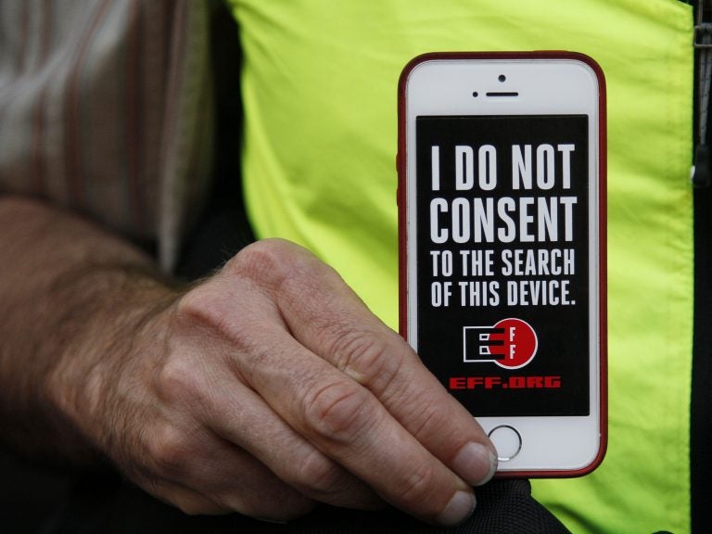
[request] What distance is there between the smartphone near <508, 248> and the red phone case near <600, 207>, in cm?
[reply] approx 3 cm
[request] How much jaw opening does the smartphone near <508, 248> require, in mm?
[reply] roughly 60 mm
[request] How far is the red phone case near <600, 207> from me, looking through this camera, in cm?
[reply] Looks like 39 cm.
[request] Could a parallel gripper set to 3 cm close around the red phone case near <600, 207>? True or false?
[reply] false
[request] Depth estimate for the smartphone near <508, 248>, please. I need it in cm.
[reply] Roughly 39 cm.
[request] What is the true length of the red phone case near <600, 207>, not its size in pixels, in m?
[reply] It measures roughly 0.13 m.
